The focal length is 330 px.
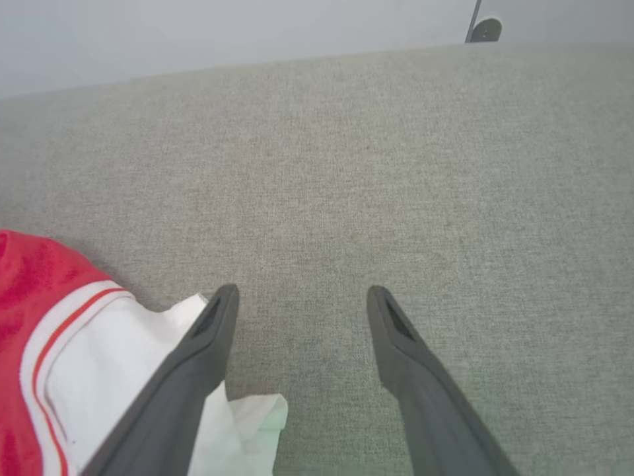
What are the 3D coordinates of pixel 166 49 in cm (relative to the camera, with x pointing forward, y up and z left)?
(44.0, 26.6, 21.1)

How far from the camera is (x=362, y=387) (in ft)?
0.49

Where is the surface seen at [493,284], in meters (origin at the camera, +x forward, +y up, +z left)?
(0.172, -0.024, -0.090)

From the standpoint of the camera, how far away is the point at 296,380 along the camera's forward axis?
153mm

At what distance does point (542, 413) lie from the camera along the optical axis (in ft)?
0.47

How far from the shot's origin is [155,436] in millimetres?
60

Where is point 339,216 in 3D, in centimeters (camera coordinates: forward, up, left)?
(19.4, 1.3, -1.3)

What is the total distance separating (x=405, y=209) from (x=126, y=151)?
0.20 meters

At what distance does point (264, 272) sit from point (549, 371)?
0.14 meters

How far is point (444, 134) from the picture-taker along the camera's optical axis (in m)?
0.23

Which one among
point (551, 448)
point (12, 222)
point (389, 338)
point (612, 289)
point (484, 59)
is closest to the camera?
point (389, 338)

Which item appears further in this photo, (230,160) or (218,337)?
(230,160)

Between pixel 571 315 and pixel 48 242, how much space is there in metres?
0.27

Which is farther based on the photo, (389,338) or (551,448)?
(551,448)

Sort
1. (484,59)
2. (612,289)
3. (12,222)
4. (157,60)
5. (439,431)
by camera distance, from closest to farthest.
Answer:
(439,431) < (612,289) < (12,222) < (484,59) < (157,60)

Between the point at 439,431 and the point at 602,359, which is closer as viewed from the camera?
the point at 439,431

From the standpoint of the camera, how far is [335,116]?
0.24m

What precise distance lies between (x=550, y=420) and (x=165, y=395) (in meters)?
0.16

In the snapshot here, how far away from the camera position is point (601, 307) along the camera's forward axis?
16.6cm

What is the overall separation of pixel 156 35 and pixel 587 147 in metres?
0.50

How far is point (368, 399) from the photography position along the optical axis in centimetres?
14.8

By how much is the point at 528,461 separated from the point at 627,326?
0.276ft

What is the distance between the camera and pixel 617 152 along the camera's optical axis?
218 mm
